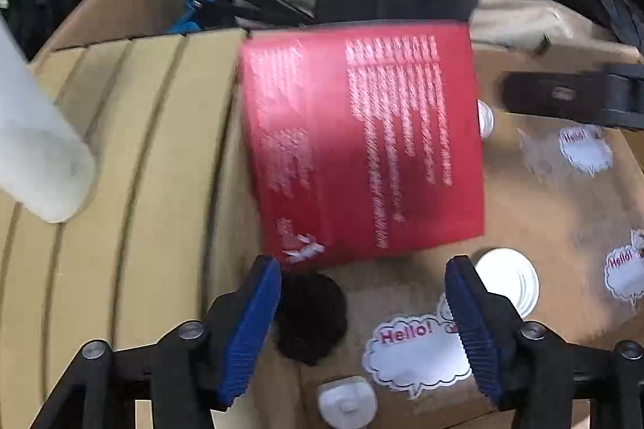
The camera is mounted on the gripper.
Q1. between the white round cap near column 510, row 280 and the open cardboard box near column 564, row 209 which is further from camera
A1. open cardboard box

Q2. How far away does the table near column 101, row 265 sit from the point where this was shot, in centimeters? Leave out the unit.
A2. 16.7

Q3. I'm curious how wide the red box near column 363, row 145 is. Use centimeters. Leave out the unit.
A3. 10.6

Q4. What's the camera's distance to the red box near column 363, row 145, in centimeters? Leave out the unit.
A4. 15.2

